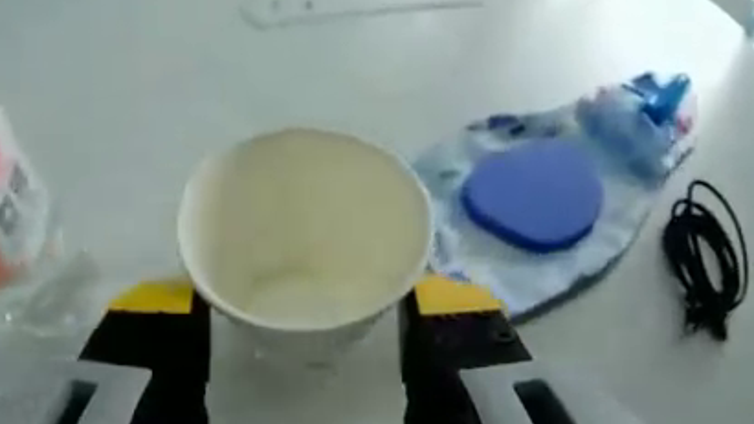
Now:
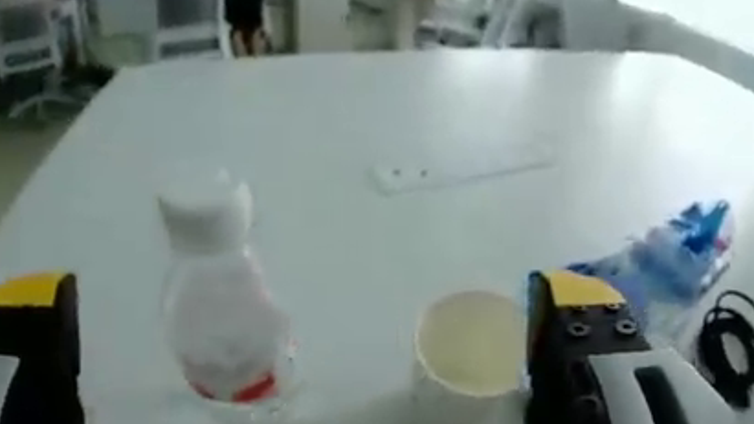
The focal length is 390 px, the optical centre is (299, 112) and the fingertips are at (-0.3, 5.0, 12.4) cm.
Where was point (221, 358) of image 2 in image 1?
out of view
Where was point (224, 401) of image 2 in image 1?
out of view
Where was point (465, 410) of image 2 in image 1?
[312, 345]
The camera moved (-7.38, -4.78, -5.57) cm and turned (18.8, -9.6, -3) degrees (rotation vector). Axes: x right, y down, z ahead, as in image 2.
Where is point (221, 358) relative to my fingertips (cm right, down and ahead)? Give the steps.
Match in image 1: out of view, so can't triangulate
Depth ≈ 13.0 cm
Right of the camera ≈ -3.1 cm
Down from the camera ≈ 9.8 cm
Offset = (right, down, depth) - fingertips = (-3.1, 9.8, 13.0) - (-0.3, 5.0, 12.4) = (-2.8, 4.8, 0.6) cm
Is that point where the fingertips would close? no
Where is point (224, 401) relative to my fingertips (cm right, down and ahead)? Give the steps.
Match in image 1: out of view, so can't triangulate
Depth ≈ 14.2 cm
Right of the camera ≈ -3.5 cm
Down from the camera ≈ 13.4 cm
Offset = (right, down, depth) - fingertips = (-3.5, 13.4, 14.2) - (-0.3, 5.0, 12.4) = (-3.2, 8.4, 1.8) cm
Is that point where the fingertips would close? no
